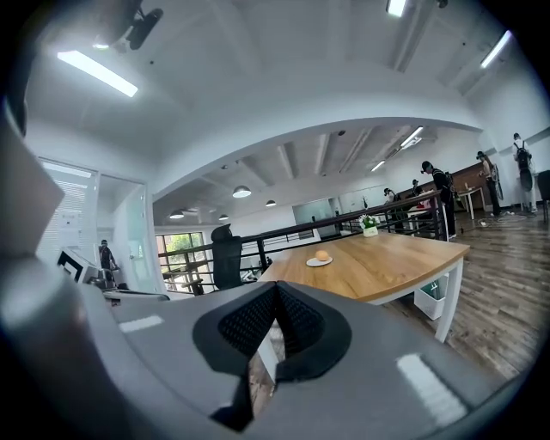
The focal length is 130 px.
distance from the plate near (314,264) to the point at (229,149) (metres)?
1.80

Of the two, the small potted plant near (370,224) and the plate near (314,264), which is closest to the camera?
plate

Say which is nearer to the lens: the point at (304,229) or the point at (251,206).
point at (304,229)

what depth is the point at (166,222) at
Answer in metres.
4.64

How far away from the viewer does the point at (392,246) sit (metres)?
0.60

